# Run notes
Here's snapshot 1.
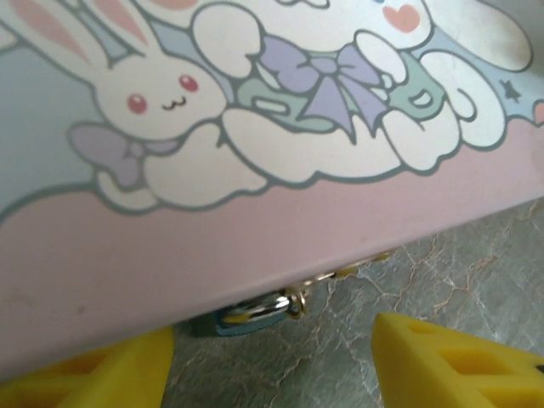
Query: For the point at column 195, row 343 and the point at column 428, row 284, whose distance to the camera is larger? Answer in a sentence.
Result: Of the point at column 195, row 343 and the point at column 428, row 284, the more remote from the camera is the point at column 428, row 284.
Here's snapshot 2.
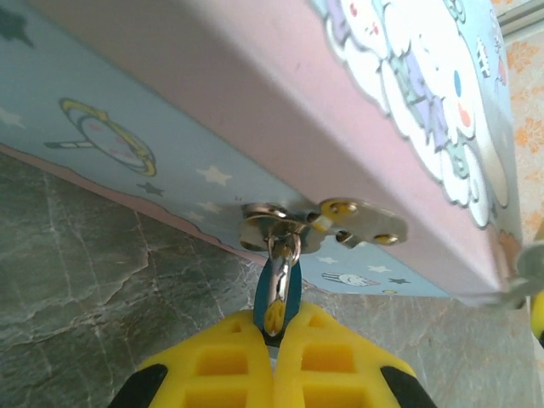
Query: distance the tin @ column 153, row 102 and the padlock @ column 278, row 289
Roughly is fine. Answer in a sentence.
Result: The estimated distance from the padlock @ column 278, row 289 to the tin @ column 153, row 102 is 2 inches.
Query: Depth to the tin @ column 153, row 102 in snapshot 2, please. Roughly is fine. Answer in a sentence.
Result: The tin @ column 153, row 102 in snapshot 2 sits 2 inches from the camera.
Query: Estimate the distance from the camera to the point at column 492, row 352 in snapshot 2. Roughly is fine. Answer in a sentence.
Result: The distance from the camera to the point at column 492, row 352 in snapshot 2 is 13 inches.
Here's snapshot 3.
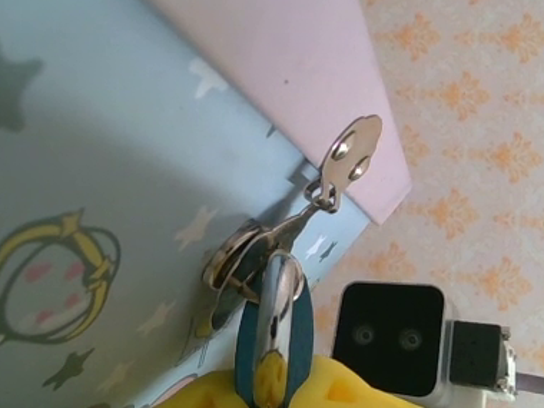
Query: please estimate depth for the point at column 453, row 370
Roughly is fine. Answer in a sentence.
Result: The distance from the camera to the point at column 453, row 370 comes out to 8 inches.
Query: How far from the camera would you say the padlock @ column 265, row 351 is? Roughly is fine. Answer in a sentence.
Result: The z-distance from the camera to the padlock @ column 265, row 351 is 3 inches.
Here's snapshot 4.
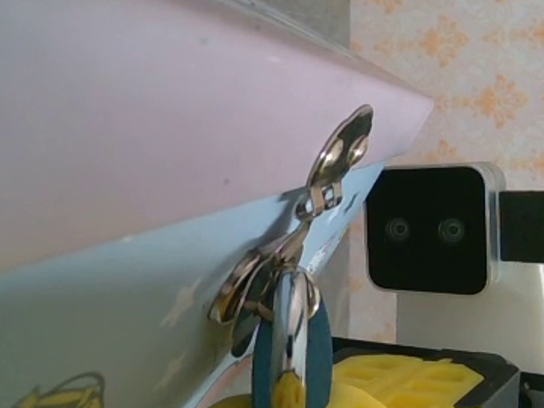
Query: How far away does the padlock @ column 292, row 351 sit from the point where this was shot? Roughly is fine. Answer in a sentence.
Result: In camera coordinates, the padlock @ column 292, row 351 has a depth of 3 inches.
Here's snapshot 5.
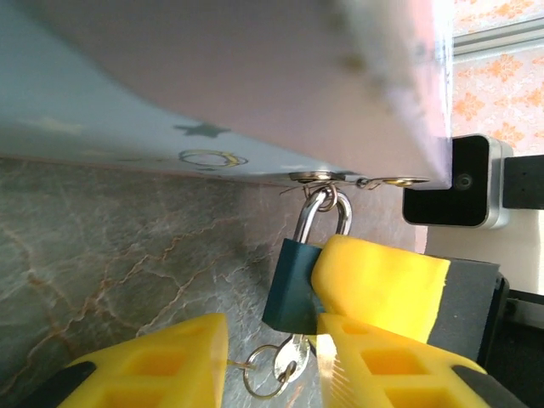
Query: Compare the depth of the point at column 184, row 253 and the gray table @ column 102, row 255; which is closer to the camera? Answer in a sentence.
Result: Checking the point at column 184, row 253 against the gray table @ column 102, row 255, the one with less depth is the gray table @ column 102, row 255.
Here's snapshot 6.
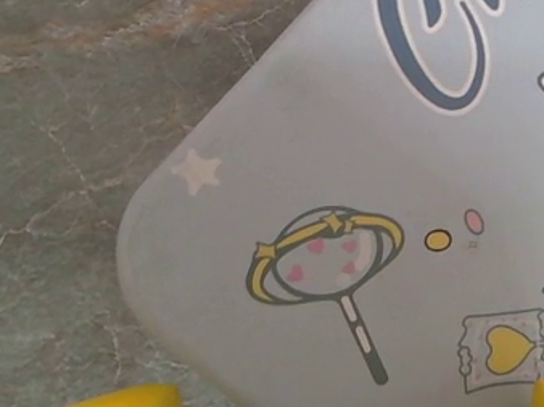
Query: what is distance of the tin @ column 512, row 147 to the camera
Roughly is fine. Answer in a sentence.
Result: Looking through the camera, the tin @ column 512, row 147 is about 4 inches away.
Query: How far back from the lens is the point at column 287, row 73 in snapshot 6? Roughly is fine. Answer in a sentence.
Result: Measured from the camera, the point at column 287, row 73 in snapshot 6 is 3 inches away.
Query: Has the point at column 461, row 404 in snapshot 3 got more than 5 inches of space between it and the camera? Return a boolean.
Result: True
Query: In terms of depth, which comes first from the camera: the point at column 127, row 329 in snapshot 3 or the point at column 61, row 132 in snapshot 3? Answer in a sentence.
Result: Measured from the camera, the closer of the point at column 127, row 329 in snapshot 3 and the point at column 61, row 132 in snapshot 3 is the point at column 61, row 132 in snapshot 3.
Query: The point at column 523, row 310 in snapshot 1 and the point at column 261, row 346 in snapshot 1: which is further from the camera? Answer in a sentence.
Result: Looking at the point at column 523, row 310 in snapshot 1 and the point at column 261, row 346 in snapshot 1, the one further back is the point at column 523, row 310 in snapshot 1.
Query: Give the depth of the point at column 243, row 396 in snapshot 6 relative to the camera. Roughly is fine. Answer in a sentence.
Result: The estimated depth of the point at column 243, row 396 in snapshot 6 from the camera is 3 inches.
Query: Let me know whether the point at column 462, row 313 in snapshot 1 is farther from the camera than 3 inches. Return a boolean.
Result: True
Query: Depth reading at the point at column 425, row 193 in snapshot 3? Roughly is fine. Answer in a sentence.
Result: The distance between the lens and the point at column 425, row 193 in snapshot 3 is 26 inches.
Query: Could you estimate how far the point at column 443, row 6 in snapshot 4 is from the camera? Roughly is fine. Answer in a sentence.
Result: Seen from the camera, the point at column 443, row 6 in snapshot 4 lies at a depth of 27 inches.
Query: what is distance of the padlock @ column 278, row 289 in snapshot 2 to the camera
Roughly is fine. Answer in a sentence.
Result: Looking through the camera, the padlock @ column 278, row 289 in snapshot 2 is about 3 inches away.
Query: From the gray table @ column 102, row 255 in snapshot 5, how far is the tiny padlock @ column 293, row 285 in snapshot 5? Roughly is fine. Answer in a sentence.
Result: In the real scene, the gray table @ column 102, row 255 in snapshot 5 and the tiny padlock @ column 293, row 285 in snapshot 5 are separated by 2 inches, point to point.
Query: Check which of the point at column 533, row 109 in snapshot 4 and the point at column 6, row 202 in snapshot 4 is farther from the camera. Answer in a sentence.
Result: In terms of distance to the camera, between the point at column 533, row 109 in snapshot 4 and the point at column 6, row 202 in snapshot 4 the larger belongs to the point at column 533, row 109 in snapshot 4.
